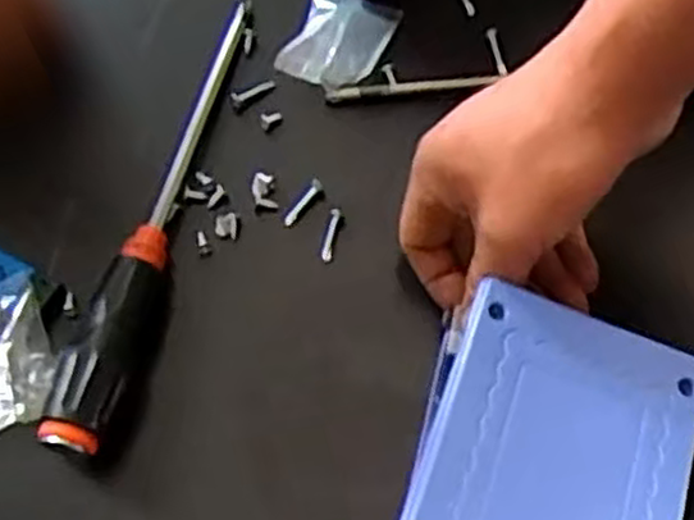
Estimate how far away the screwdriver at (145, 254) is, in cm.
41.8
